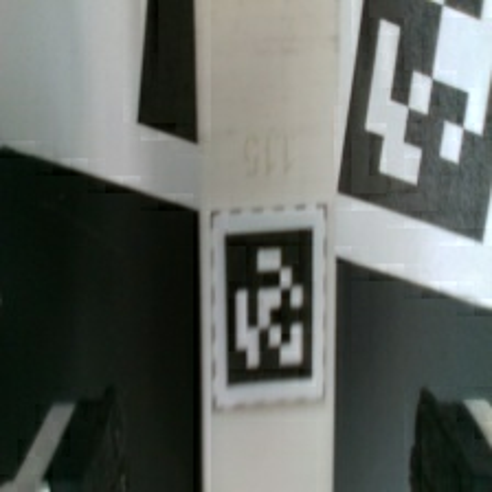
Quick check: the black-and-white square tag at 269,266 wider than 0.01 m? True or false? true
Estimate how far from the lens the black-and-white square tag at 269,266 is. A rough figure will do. roughly 7 cm
